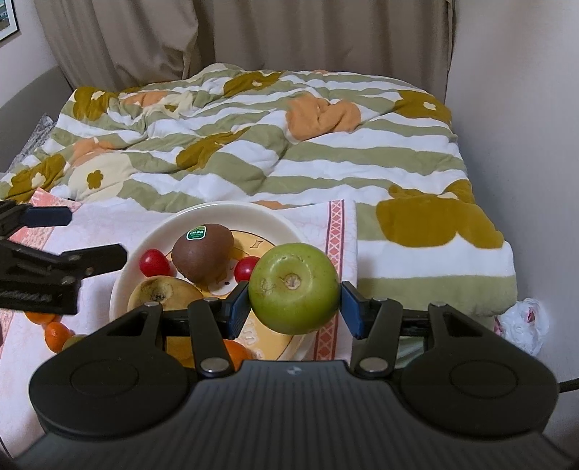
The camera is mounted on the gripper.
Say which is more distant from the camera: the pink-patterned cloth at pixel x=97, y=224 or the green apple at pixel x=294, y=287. The pink-patterned cloth.
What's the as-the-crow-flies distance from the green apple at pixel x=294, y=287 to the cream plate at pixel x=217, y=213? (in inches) 7.0 in.
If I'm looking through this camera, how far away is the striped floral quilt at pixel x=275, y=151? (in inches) 25.9 in.
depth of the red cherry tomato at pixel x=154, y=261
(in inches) 9.6 in.
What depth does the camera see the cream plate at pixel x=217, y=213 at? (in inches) 10.9 in.
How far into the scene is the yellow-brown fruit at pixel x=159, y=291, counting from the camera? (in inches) 7.4 in.
